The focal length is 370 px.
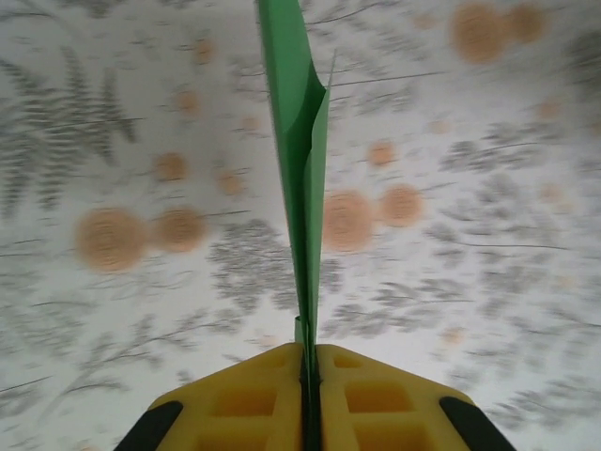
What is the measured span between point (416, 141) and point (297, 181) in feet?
0.626

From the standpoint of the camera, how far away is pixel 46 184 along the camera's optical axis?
0.218 metres

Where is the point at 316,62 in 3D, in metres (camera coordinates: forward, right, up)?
(0.247, 0.009, 0.111)

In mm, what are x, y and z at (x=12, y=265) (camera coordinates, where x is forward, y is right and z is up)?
(213, -171, -23)

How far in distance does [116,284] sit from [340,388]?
7.70 inches

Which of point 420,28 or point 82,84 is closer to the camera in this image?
point 82,84

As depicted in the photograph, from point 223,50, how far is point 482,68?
0.186 m

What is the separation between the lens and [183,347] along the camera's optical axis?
0.227m

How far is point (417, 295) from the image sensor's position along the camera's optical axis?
25.3 cm

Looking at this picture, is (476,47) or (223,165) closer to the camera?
(223,165)

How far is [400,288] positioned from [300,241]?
0.590 ft

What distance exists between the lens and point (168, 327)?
22.6 centimetres

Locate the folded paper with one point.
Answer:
(299, 141)

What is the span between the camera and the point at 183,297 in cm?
22.8

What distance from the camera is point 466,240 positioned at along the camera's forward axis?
0.260 m

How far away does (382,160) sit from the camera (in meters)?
0.253

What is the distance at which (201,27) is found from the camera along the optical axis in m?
0.236

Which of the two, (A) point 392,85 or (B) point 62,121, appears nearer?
(B) point 62,121
